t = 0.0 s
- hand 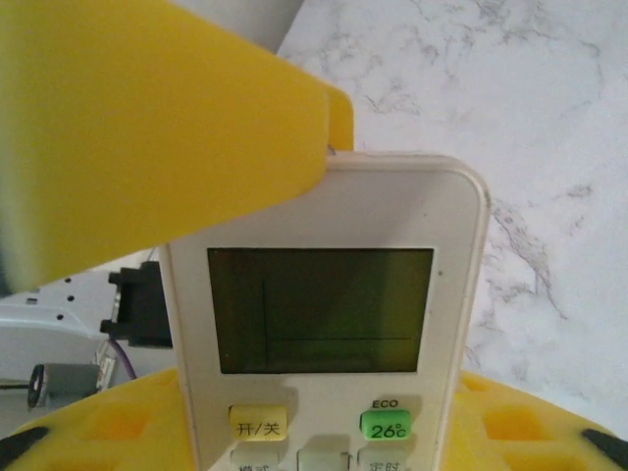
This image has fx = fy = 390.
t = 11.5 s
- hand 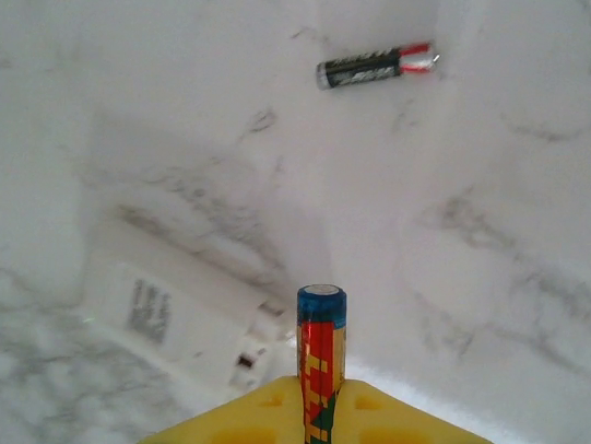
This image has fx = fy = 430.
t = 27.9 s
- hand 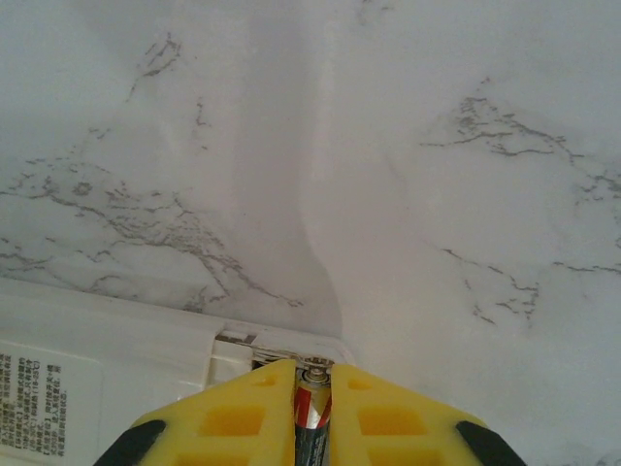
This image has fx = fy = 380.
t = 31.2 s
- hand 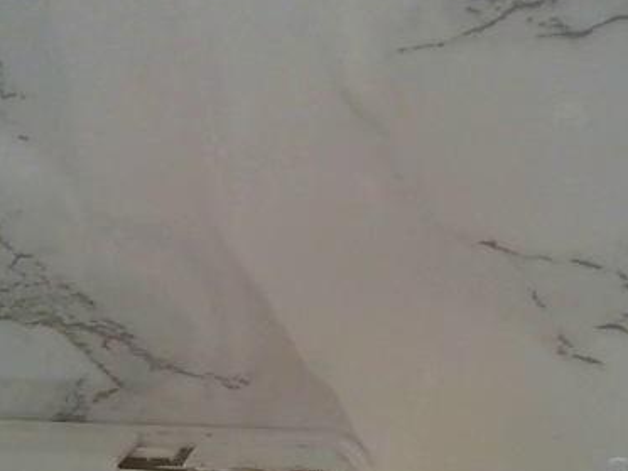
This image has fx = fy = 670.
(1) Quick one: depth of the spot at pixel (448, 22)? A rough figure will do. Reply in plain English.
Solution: In this image, the depth of the spot at pixel (448, 22) is roughly 90 millimeters.
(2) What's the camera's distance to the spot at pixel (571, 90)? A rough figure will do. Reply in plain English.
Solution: The spot at pixel (571, 90) appears at a camera distance of 88 millimeters.
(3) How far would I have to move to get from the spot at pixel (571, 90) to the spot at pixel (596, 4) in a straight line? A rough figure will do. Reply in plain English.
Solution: The actual distance between the spot at pixel (571, 90) and the spot at pixel (596, 4) is close to 11 millimeters.
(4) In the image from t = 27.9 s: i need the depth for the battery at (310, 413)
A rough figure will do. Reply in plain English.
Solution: The estimated depth of the battery at (310, 413) from the camera is 92 millimeters.
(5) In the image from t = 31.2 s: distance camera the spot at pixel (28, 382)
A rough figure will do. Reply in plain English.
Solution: The z-distance from the camera to the spot at pixel (28, 382) is 109 millimeters.
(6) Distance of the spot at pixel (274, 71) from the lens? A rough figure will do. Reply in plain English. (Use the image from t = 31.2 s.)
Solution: Judging by eye, the spot at pixel (274, 71) is 95 millimeters from the camera.
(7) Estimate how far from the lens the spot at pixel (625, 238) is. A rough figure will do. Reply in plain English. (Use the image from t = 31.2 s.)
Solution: Relative to the camera, the spot at pixel (625, 238) sits at a depth of 89 millimeters.
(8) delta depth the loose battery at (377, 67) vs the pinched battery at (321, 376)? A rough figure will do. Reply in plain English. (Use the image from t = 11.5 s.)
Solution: With the pinched battery at (321, 376) set to zero depth, the loose battery at (377, 67) sits at 69 millimeters.
